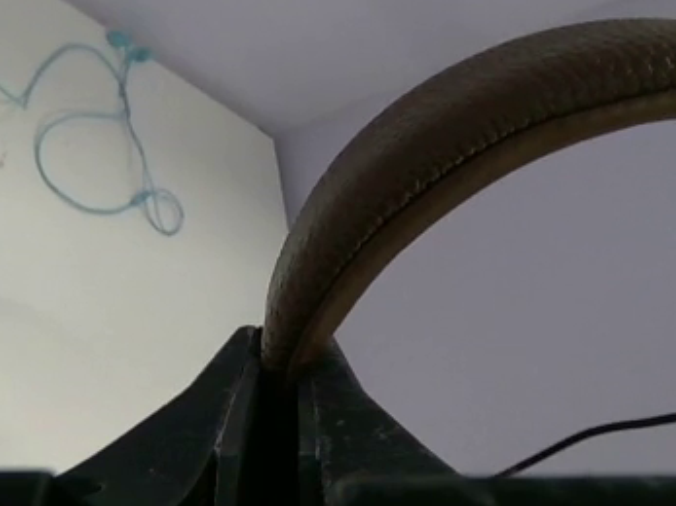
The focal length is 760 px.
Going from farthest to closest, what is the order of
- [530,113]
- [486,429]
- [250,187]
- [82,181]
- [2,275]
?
[250,187]
[486,429]
[82,181]
[2,275]
[530,113]

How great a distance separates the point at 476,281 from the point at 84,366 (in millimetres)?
452

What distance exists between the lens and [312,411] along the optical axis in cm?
9.9

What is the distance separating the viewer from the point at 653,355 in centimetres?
76.0

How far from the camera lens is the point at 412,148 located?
4.32 inches

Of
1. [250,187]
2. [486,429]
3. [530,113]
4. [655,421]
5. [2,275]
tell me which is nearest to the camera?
[530,113]

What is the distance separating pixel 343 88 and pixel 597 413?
46.7 centimetres

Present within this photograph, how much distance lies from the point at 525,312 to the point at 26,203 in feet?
1.694

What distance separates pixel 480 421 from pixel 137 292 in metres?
0.396

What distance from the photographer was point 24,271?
538 millimetres

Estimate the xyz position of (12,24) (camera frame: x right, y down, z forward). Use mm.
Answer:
(-260, -183, 599)

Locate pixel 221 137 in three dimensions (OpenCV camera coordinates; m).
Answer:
(-0.134, -0.132, 0.869)

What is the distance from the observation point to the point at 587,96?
0.107 m

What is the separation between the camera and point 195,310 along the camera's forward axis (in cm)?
72.2

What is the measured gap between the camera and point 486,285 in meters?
0.848

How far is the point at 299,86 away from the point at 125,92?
242 mm

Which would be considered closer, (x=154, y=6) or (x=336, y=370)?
(x=336, y=370)

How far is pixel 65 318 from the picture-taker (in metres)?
0.562

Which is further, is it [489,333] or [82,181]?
[489,333]

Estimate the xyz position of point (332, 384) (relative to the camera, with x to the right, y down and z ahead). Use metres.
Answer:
(-0.001, 0.019, 0.109)

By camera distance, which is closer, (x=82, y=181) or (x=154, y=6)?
(x=82, y=181)

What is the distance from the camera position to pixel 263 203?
0.920 meters

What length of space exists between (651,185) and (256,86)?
1.457ft
